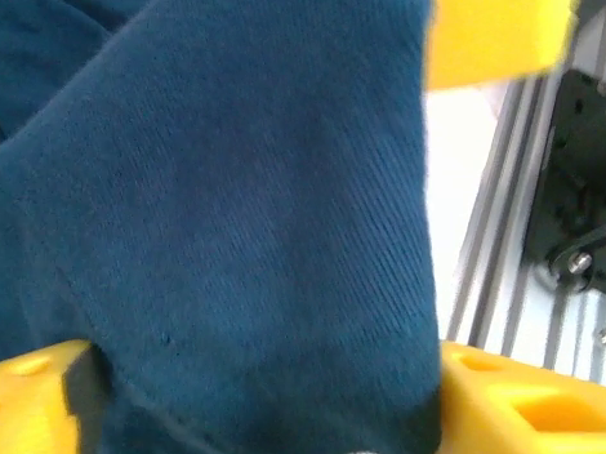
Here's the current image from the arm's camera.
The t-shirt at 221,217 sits 1.4 inches from the gripper's fingertips.
